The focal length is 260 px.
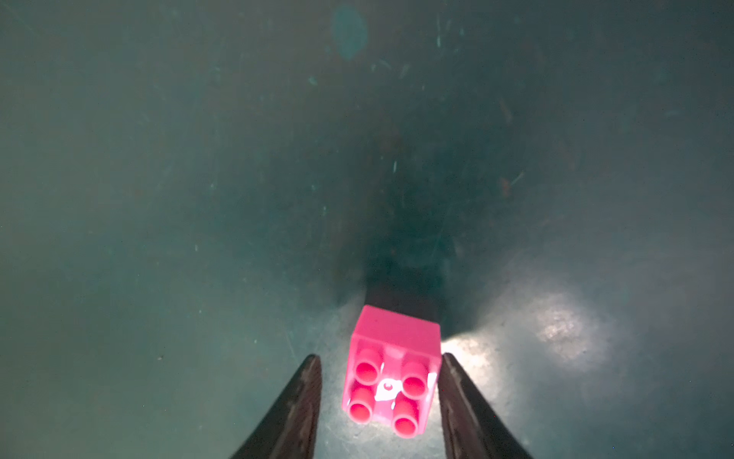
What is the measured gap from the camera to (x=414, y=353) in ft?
0.282

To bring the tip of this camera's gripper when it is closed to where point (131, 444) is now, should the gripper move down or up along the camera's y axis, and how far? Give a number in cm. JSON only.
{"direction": "down", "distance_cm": 7.6}

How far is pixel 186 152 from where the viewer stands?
0.109 m

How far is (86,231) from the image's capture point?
0.129m

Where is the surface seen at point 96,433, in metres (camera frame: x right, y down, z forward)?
(-0.174, 0.123, 0.164)

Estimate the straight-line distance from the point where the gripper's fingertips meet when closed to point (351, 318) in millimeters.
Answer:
23

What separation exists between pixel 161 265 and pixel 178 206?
32 millimetres

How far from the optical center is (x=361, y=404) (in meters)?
0.093

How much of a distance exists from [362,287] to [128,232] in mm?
117

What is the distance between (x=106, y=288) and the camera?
5.33 inches

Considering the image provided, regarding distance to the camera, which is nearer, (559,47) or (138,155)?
(559,47)

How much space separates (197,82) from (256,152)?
34 millimetres

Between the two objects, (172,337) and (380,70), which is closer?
(380,70)

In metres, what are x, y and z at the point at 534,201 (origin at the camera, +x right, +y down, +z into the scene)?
(0.057, -0.008, 0.089)

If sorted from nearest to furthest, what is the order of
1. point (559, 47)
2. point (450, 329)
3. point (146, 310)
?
point (559, 47), point (450, 329), point (146, 310)

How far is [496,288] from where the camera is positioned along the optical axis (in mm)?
98

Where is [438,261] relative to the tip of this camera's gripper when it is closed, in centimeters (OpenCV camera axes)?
(2.6, -3.8, 0.4)

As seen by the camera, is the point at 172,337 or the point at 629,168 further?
the point at 172,337

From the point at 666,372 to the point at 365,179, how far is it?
12.8cm

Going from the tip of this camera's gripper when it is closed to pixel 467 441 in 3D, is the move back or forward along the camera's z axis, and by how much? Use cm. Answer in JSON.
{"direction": "back", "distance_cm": 3.6}

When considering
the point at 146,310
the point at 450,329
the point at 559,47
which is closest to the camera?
the point at 559,47

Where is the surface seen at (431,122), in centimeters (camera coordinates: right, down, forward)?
(2.2, -3.4, 9.0)

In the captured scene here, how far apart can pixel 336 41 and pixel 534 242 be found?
9.6cm

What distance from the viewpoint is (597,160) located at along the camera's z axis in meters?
0.083

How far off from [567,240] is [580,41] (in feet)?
0.190

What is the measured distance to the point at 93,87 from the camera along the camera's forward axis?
11.1 centimetres

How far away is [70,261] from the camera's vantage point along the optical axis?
136 mm
